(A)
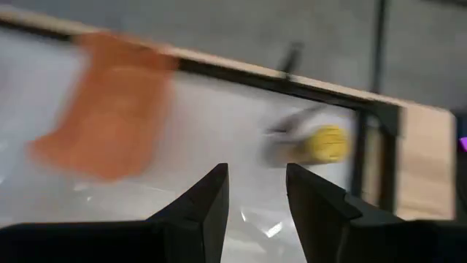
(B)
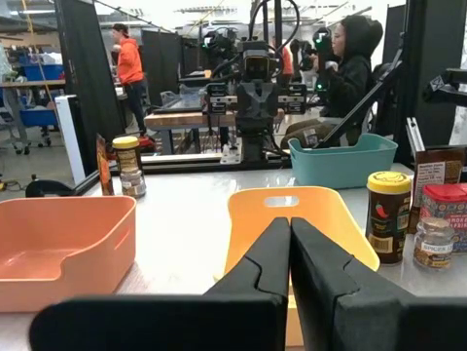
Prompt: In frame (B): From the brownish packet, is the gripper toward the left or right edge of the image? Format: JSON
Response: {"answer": "left"}

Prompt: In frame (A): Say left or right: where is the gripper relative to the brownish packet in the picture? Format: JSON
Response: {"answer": "right"}

